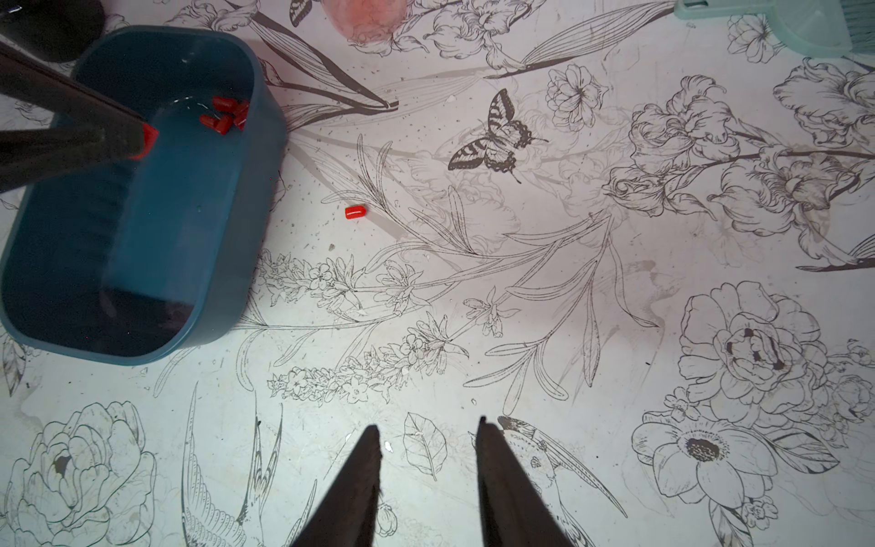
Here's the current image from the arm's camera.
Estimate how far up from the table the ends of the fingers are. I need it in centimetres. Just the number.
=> 16.1
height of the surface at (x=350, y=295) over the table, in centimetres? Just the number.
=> 0.0
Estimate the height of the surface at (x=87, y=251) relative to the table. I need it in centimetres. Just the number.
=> 2.2
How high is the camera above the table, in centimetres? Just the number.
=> 26.4
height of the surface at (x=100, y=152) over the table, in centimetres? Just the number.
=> 15.2
